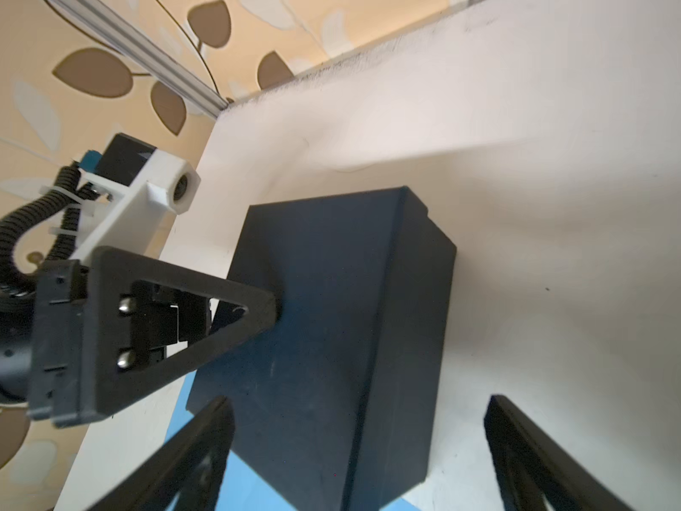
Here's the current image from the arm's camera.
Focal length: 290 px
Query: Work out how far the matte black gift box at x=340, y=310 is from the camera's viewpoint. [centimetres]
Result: Maybe 13.2 centimetres.
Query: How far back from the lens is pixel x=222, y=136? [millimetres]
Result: I'd say 517 millimetres.
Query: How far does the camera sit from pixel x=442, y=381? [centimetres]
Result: 16.3 centimetres, roughly.
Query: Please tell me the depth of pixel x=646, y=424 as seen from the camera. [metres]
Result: Roughly 0.108 metres from the viewpoint.
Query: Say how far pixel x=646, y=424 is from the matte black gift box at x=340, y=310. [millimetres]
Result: I'd say 132 millimetres.
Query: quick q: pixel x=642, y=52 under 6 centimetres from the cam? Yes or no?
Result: No
